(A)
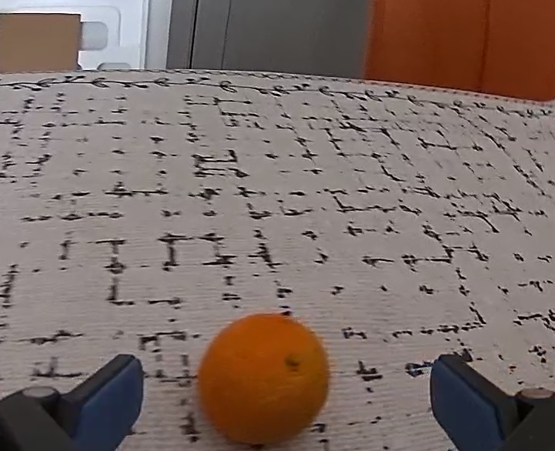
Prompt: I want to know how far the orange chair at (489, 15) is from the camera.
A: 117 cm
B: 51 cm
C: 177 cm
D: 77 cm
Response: D

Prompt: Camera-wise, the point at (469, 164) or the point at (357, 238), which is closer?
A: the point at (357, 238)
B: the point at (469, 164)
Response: A

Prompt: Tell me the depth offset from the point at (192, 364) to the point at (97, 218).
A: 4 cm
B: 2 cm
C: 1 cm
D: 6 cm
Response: D

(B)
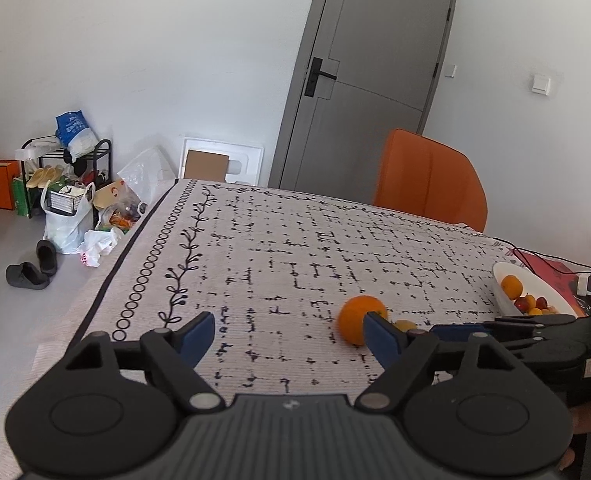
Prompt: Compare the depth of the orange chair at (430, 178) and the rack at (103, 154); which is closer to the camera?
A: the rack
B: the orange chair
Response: B

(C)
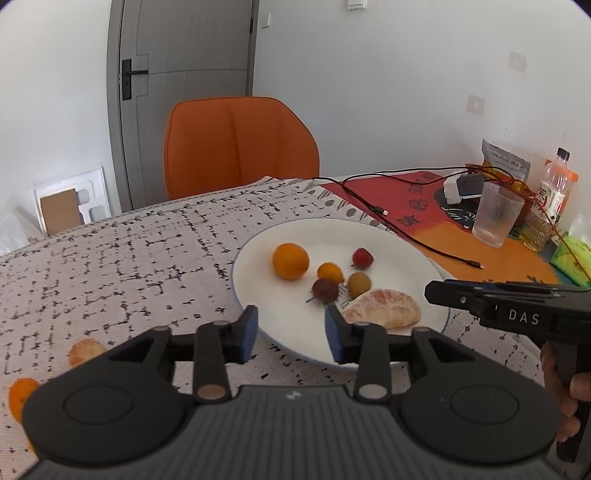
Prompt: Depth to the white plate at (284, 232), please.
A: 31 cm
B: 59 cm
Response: A

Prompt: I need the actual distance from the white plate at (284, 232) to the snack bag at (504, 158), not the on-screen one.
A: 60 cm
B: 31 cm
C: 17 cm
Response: A

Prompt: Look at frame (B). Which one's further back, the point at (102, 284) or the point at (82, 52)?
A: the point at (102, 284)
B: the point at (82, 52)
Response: B

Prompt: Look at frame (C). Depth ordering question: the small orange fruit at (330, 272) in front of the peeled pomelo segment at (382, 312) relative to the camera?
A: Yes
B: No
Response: B

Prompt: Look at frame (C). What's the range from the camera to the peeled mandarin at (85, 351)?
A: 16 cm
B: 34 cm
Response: A

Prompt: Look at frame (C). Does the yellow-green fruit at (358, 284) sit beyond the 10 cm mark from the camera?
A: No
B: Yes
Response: B

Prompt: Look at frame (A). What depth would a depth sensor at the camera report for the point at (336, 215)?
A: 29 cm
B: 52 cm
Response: A

